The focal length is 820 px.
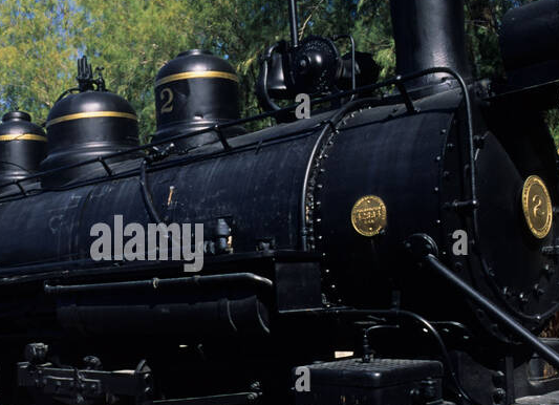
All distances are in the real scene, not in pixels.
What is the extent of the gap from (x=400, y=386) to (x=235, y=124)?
238 centimetres

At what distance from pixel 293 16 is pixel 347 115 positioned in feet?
4.68

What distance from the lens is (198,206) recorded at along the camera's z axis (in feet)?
20.0

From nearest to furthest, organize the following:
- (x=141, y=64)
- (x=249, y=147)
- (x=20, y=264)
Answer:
(x=249, y=147), (x=20, y=264), (x=141, y=64)

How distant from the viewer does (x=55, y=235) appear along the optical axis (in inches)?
281

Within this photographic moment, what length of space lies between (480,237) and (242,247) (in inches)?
61.5

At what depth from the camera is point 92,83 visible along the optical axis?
898 centimetres

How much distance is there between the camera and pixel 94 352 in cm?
667

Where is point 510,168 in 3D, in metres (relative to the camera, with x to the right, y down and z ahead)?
(1.43, -0.20, 5.55)

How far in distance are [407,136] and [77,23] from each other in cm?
2545

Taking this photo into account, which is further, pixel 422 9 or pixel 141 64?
pixel 141 64

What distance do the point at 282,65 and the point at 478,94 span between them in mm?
2113

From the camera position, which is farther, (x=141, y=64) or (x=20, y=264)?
(x=141, y=64)

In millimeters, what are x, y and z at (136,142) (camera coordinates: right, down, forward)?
(-1539, -646, 8734)

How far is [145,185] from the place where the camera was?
20.9 feet

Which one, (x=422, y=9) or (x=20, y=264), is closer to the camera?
(x=422, y=9)

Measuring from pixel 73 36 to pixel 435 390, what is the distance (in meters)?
26.2

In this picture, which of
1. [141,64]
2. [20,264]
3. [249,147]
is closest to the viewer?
[249,147]

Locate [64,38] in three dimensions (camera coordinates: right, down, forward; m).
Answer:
(-7.61, -5.79, 28.71)

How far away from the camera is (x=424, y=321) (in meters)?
4.96

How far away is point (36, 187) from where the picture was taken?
850 centimetres

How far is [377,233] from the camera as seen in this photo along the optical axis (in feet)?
17.0

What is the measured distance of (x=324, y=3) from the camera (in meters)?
14.2
